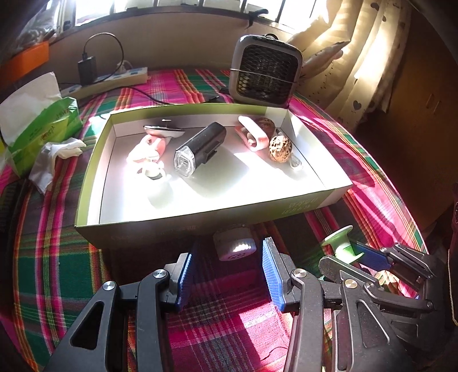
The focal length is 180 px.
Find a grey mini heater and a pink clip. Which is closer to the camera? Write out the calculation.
Grey mini heater: at (266, 66), depth ≈ 22.8 cm
Pink clip: at (261, 141), depth ≈ 19.1 cm
Depths: 19.1 < 22.8
Closer: pink clip
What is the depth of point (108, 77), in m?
0.263
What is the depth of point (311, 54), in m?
0.411
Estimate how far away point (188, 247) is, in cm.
12.5
